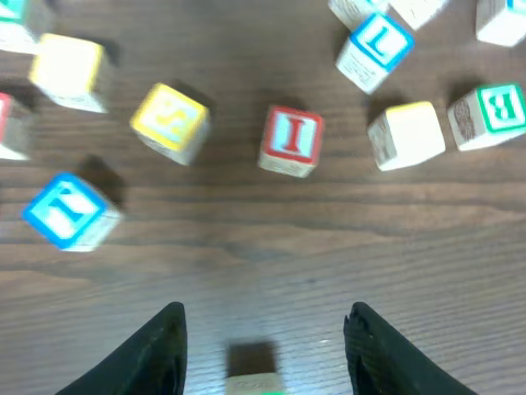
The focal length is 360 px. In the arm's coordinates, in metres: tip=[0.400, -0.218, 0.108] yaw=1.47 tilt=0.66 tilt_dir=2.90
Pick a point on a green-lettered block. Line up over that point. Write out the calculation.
Green-lettered block: at (255, 380)
Where the gripper would land: (238, 293)
Gap right in the image ≈ 0.011 m
Gap up in the image ≈ -0.048 m
Image right, in the arm's axes = (cos(yaw), sin(yaw)) = (cos(1.47), sin(1.47)) = (0.101, 0.995)
Image up, in the arm's axes = (-sin(yaw), cos(yaw)) = (-0.995, 0.101)
Move = gap right × image right + gap up × image up = 0.011 × (0.101, 0.995) + (-0.048) × (-0.995, 0.101) = (0.049, 0.006) m
New position = tip + move = (0.400, -0.218) + (0.049, 0.006) = (0.449, -0.212) m
Distance to move = √(0.049² + 0.006²) = 0.049 m
Already lined up (within 0.02 m)? 0.049 ≥ 0.02, so no
